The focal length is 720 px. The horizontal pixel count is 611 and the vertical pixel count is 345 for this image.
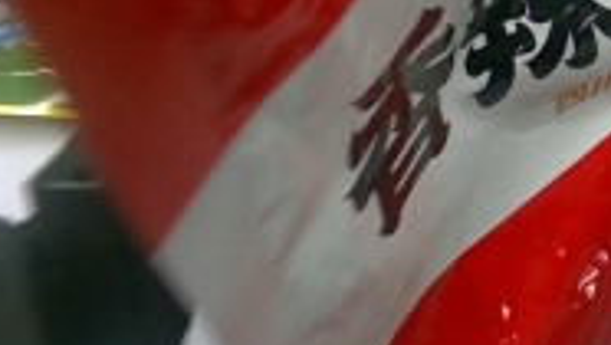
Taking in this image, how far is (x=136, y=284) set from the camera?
0.087 m

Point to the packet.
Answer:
[477, 64]

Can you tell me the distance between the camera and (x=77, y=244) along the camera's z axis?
0.275 ft

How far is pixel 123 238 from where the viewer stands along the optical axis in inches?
3.34

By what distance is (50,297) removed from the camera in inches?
3.31

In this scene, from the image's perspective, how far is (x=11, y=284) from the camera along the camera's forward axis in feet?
0.243

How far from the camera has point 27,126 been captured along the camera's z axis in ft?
0.676
